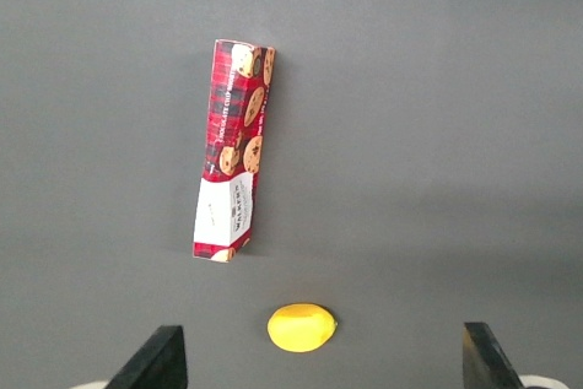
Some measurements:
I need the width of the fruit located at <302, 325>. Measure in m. Approximately 0.058 meters.
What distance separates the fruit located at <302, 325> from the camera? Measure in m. Approximately 0.567 meters.
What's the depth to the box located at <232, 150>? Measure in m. Approximately 0.489 meters.
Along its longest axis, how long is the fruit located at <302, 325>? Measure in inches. Approximately 3.3 inches.
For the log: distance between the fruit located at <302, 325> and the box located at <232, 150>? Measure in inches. Approximately 9.0 inches.
